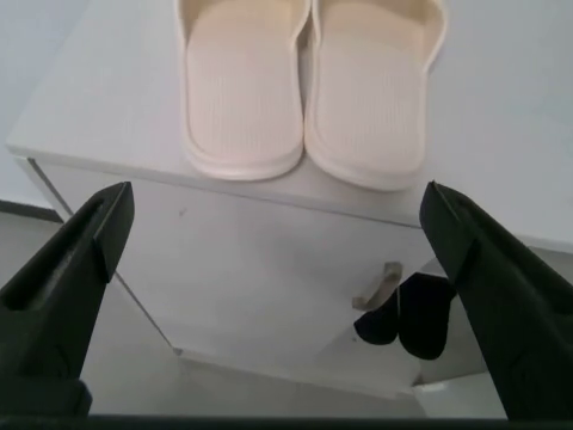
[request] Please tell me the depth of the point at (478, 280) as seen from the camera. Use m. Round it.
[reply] About 0.10 meters from the camera.
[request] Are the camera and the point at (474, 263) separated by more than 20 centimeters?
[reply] No
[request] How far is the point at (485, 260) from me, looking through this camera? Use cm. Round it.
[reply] About 10 centimeters from the camera.
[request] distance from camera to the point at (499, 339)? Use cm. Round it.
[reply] Its depth is about 9 centimeters.
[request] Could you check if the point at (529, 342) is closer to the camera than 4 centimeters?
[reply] No
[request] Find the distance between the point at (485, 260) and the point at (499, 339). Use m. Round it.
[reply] Close to 0.02 meters.
